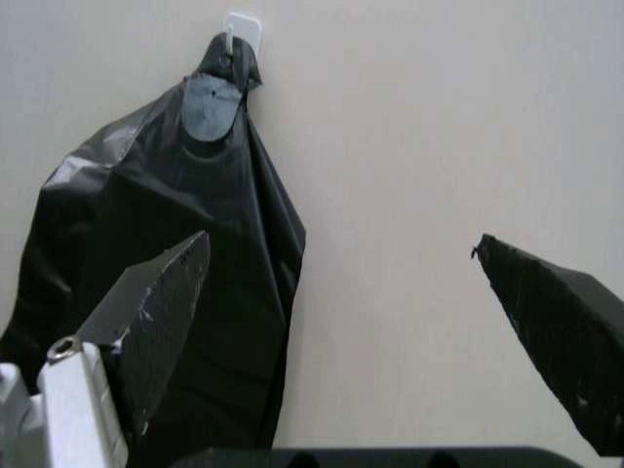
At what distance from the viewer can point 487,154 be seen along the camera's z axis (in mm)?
394

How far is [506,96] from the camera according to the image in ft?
1.29

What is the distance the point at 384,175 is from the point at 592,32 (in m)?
0.28

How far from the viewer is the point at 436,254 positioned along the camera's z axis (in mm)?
398

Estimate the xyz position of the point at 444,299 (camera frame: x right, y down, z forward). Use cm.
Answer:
(17.1, 5.9, 39.6)

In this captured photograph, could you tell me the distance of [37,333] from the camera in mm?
348

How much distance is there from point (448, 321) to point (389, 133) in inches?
7.58

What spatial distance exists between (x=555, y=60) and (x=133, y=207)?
1.712 ft

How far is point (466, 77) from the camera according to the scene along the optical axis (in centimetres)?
39.7

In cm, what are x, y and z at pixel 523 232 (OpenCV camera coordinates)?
(26.6, -0.4, 38.9)

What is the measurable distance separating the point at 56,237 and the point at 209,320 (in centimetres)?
18.4

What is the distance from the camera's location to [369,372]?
0.40m

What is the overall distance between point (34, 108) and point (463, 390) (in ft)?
2.11

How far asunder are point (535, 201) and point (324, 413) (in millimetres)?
332

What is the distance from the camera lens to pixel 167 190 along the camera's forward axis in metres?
0.35

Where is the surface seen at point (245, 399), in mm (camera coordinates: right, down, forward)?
(-70, 136, 354)

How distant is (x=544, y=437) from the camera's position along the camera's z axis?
38.4 centimetres

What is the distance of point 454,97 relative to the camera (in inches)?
15.69
